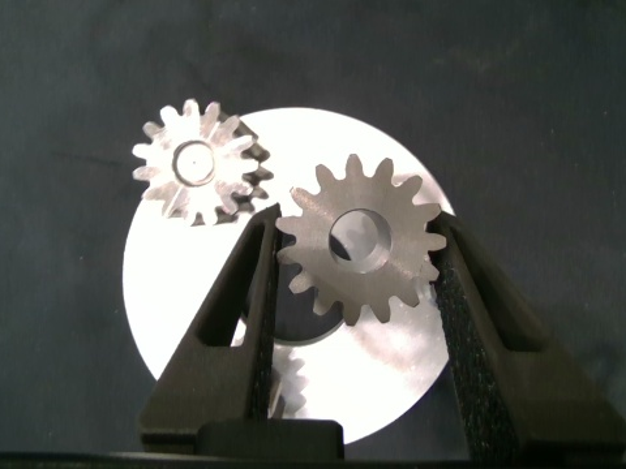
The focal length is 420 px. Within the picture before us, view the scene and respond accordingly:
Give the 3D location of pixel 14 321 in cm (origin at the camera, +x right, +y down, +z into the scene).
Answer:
(-12.8, 3.7, 18.2)

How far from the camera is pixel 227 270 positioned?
0.307 ft

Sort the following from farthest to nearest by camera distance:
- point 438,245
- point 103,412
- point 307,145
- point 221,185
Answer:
1. point 103,412
2. point 307,145
3. point 221,185
4. point 438,245

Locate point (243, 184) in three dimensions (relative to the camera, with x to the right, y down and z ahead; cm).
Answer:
(-2.2, -1.6, 13.6)

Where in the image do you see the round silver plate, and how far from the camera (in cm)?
(162, 293), 17.0 cm

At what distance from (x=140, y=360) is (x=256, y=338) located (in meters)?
0.125

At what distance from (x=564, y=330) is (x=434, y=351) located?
57mm

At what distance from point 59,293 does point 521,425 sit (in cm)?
18.1

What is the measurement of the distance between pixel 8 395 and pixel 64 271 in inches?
2.41

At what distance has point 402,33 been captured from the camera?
0.546 feet

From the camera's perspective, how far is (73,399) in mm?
183

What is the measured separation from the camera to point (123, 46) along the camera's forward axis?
172 millimetres

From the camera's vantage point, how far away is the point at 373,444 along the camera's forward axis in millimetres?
178

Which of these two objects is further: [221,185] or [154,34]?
[154,34]

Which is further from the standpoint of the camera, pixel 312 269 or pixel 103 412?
pixel 103 412

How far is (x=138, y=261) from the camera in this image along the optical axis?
6.69 inches

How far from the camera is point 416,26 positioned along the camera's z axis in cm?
16.6

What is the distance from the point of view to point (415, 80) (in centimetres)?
16.7
